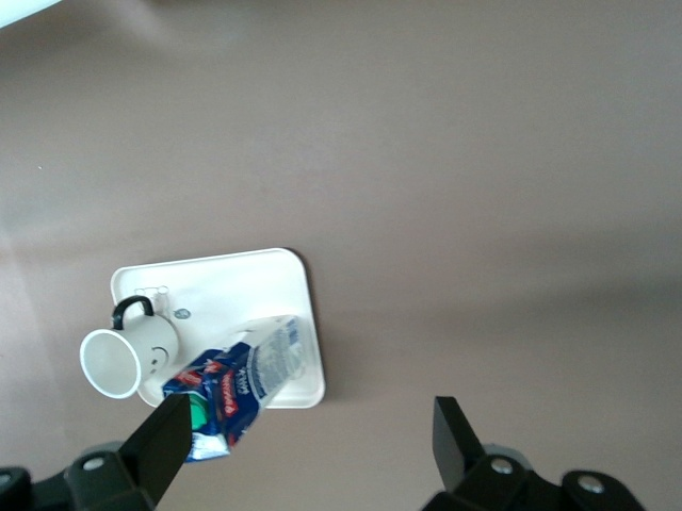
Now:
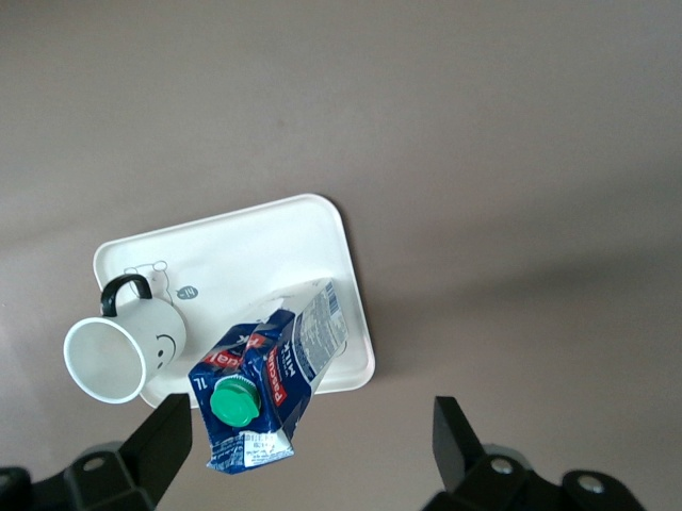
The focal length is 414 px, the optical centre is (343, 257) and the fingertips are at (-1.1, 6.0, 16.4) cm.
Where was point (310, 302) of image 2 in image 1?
[269, 336]
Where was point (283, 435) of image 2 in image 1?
[223, 439]
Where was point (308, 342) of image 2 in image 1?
[264, 367]
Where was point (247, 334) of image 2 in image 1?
[212, 359]
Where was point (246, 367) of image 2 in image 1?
[201, 387]
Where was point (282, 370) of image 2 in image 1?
[236, 389]
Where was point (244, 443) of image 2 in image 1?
[195, 441]
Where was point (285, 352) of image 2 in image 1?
[239, 375]
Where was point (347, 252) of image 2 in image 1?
[308, 297]
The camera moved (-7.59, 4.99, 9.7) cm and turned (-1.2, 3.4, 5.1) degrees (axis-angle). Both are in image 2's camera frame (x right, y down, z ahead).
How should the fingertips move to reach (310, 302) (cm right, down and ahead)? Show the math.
Match in image 1: (269, 336)
Lens distortion: small
Corrected for the turn = (269, 336) rotated by (1.2, -3.4, -5.1) degrees = (251, 335)
Shift in x = 251 - 310 = -59 px
Pixels from centre = 251 - 343 = -92 px
Depth = (focal length * move right - pixels from centre * move ahead) / shift = (414 * (-7.59) - (-92) * 9.7) / (-59) = (-3142.26 - (-892.4)) / (-59) = -2249.86 / (-59) = 38.1 cm
Right of the camera = (x - centre x) * depth / focal length = (310 - 343) * 38.1 / 414 = -3.0 cm
Down from the camera = (y - centre y) * depth / focal length = (302 - 257) * 38.1 / 414 = 4.1 cm
From the fingertips = (right, down, depth) - fingertips = (-3.0, 4.1, 38.1) - (-1.1, 6.0, 16.4) = (-1.9, -1.9, 21.7) cm
Is that point where the fingertips would close? no
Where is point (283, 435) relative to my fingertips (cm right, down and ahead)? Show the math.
Match in image 1: (223, 439)
Lens distortion: small
Corrected for the turn = (223, 439) rotated by (1.2, -3.4, -5.1) degrees = (214, 443)
Shift in x = 214 - 283 = -69 px
Pixels from centre = 214 - 343 = -129 px
Depth = (focal length * move right - pixels from centre * move ahead) / shift = (414 * (-7.59) - (-129) * 9.7) / (-69) = (-3142.26 - (-1251.3)) / (-69) = -1890.96 / (-69) = 27.4 cm
Right of the camera = (x - centre x) * depth / focal length = (283 - 343) * 27.4 / 414 = -4.0 cm
Down from the camera = (y - centre y) * depth / focal length = (435 - 257) * 27.4 / 414 = 11.8 cm
From the fingertips = (right, down, depth) - fingertips = (-4.0, 11.8, 27.4) - (-1.1, 6.0, 16.4) = (-2.9, 5.8, 11.0) cm
Is that point where the fingertips would close? no
